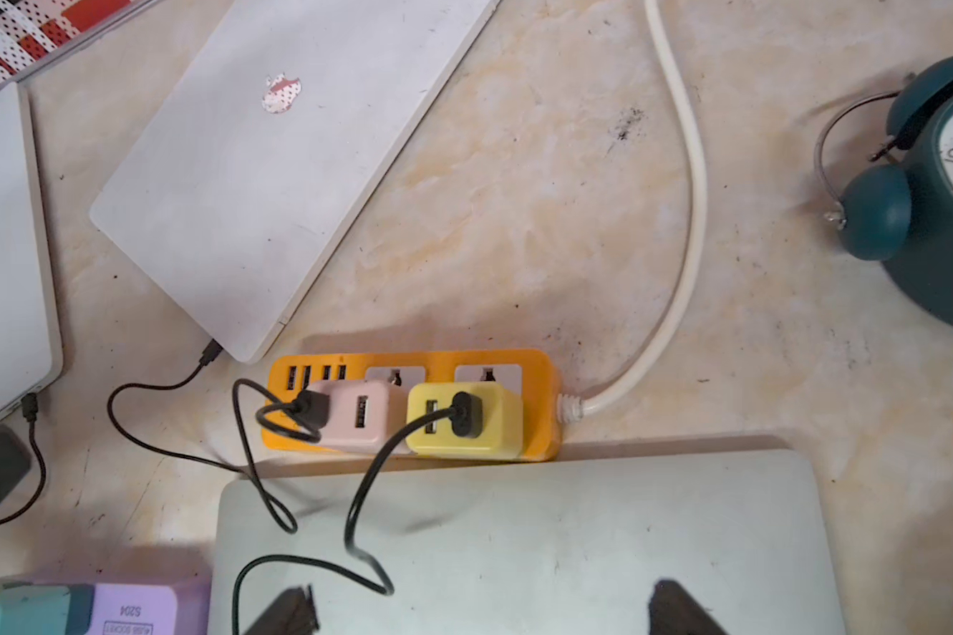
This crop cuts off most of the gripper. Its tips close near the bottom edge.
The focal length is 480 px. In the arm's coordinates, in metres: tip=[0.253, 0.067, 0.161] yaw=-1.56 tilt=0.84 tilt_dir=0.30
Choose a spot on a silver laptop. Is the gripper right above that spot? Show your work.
Silver laptop: at (527, 525)
Going straight down, the gripper lands at: (567, 573)
Gap right in the image ≈ -0.017 m
Gap up in the image ≈ 0.019 m
Image right, in the arm's axes = (cos(yaw), sin(yaw)) = (cos(-1.56), sin(-1.56)) = (0.011, -1.000)
Image up, in the arm's axes = (-sin(yaw), cos(yaw)) = (1.000, 0.011)
Move = gap right * image right + gap up * image up = -0.017 * (0.011, -1.000) + 0.019 * (1.000, 0.011) = (0.019, 0.017) m
New position = tip + move = (0.253, 0.067) + (0.019, 0.017) = (0.272, 0.084) m
Length of the move = sqrt(0.019^2 + 0.017^2) = 0.025 m
Lined up (within 0.02 m)? 0.025 >= 0.02, so no
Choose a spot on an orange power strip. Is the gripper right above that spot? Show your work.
Orange power strip: at (542, 391)
Going straight down, the gripper lands at: (567, 573)
Gap right in the image ≈ -0.004 m
Gap up in the image ≈ 0.074 m
Image right, in the arm's axes = (cos(yaw), sin(yaw)) = (cos(-1.56), sin(-1.56)) = (0.011, -1.000)
Image up, in the arm's axes = (-sin(yaw), cos(yaw)) = (1.000, 0.011)
Move = gap right * image right + gap up * image up = -0.004 * (0.011, -1.000) + 0.074 * (1.000, 0.011) = (0.074, 0.005) m
New position = tip + move = (0.253, 0.067) + (0.074, 0.005) = (0.327, 0.072) m
Length of the move = sqrt(0.074^2 + 0.005^2) = 0.074 m
Lined up (within 0.02 m)? 0.074 >= 0.02, so no
